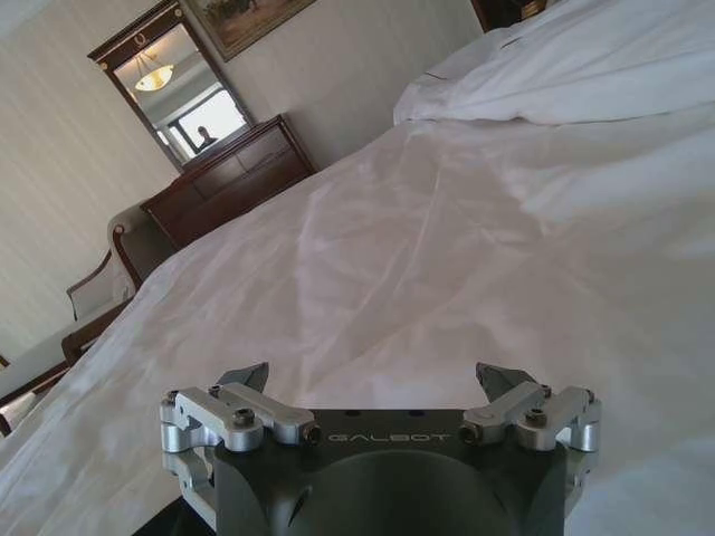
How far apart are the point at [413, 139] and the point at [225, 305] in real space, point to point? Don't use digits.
fifty-eight centimetres

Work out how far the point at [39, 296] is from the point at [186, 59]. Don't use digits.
two hundred thirty-seven centimetres

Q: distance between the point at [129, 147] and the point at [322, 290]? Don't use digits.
three hundred forty centimetres

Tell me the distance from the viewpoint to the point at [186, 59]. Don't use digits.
three hundred fourteen centimetres

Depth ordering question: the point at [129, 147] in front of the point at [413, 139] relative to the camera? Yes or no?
no

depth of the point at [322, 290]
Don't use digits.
fifty-seven centimetres

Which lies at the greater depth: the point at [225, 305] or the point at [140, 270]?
the point at [140, 270]

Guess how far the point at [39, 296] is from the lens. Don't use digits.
three hundred seventy-two centimetres

